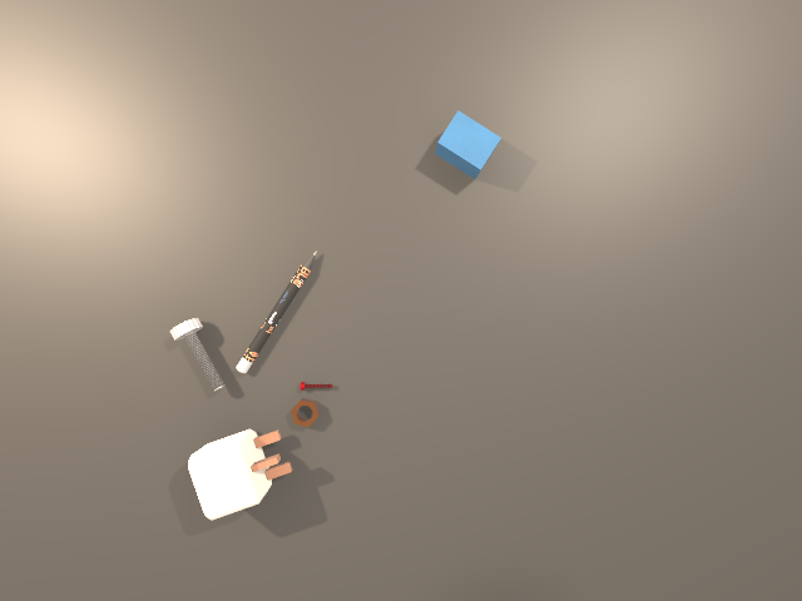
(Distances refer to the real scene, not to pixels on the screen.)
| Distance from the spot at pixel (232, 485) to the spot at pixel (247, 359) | 78 mm |
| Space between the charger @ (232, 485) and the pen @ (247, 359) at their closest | 37 mm |
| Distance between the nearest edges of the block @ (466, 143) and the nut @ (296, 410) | 184 mm |
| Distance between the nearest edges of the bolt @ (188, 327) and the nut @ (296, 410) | 47 mm |
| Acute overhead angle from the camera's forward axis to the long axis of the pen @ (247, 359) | 33 degrees |
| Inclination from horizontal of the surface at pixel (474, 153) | 0 degrees |
